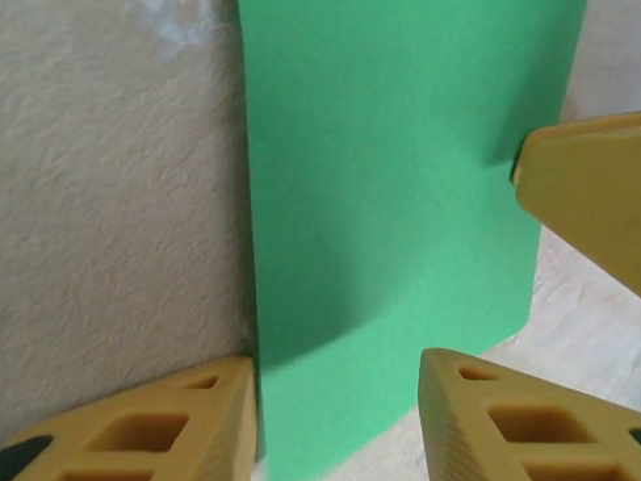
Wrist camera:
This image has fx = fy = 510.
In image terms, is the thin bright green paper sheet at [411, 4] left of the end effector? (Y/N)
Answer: N
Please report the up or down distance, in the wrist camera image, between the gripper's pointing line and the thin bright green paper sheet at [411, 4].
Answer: Estimate: 0.061 metres up.
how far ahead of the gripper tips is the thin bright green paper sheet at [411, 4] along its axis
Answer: 0.025 metres from the fingertips.
